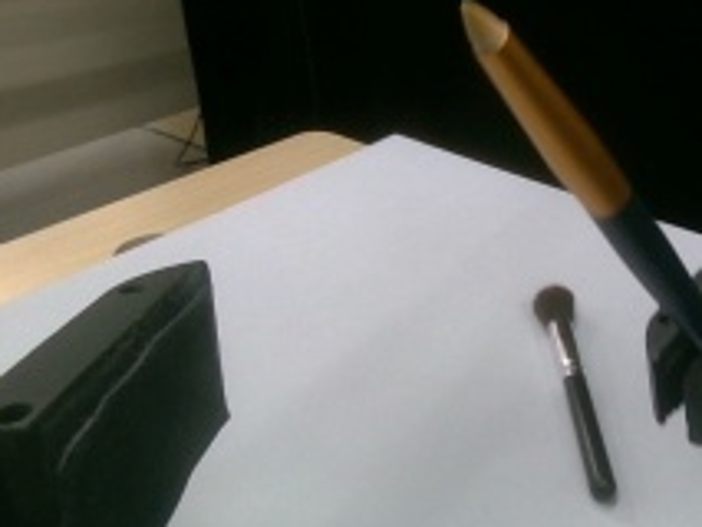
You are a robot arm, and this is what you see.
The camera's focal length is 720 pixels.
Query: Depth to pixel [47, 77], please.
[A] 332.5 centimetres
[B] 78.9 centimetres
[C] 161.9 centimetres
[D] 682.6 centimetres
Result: [C] 161.9 centimetres
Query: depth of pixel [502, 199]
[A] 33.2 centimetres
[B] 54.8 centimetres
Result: [B] 54.8 centimetres
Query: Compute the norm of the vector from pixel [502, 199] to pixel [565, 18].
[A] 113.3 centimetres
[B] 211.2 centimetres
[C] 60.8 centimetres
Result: [C] 60.8 centimetres
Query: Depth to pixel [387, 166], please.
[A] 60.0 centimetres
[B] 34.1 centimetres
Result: [A] 60.0 centimetres
